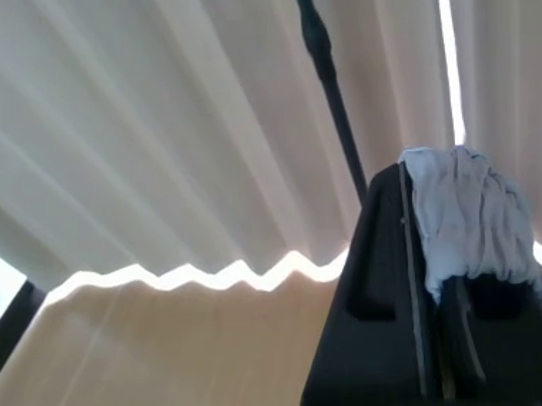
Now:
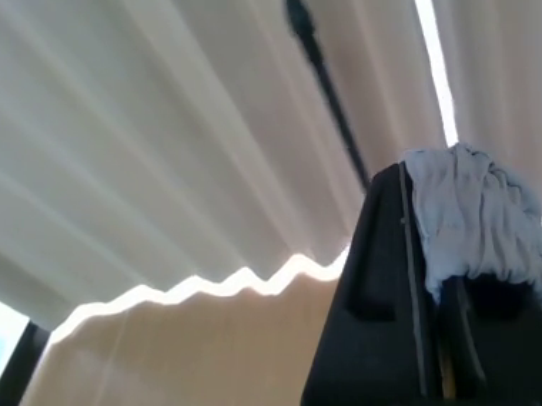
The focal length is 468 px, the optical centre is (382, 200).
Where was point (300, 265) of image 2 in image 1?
[295, 263]
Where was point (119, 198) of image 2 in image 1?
[124, 176]
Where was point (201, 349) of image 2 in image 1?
[187, 333]
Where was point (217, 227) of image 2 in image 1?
[217, 216]
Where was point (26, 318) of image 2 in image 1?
[23, 276]
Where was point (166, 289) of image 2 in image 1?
[158, 274]
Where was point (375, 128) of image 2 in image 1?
[385, 143]
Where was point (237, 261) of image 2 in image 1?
[233, 253]
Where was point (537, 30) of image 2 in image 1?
out of view
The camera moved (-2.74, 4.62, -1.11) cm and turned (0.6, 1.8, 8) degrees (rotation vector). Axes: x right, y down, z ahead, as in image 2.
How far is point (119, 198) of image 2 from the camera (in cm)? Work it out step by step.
Same point in image 1: (124, 176)
Lens distortion: small
Without the rotation = (124, 176) rotated by (-0.6, -1.8, -8) degrees = (104, 218)
Parallax in y = 218 − 198 = 20 px
Pixels from centre = 218 − 200 = 18 px
Depth = (focal length × move down − pixels from centre × move ahead) / parallax = (468 × 4.62 − 18 × (-1.11)) / 20 = (2162.16 − (-19.98)) / 20 = 2182.14 / 20 = 109.1 cm
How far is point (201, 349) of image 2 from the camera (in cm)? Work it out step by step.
Same point in image 1: (187, 333)
Lens distortion: small
Without the rotation = (187, 333) rotated by (-0.6, -1.8, -8) degrees = (190, 367)
Parallax in y = 367 − 349 = 18 px
Pixels from centre = 367 − 200 = 167 px
Depth = (focal length × move down − pixels from centre × move ahead) / parallax = (468 × 4.62 − 167 × (-1.11)) / 18 = (2162.16 − (-185.37)) / 18 = 2347.53 / 18 = 130.4 cm
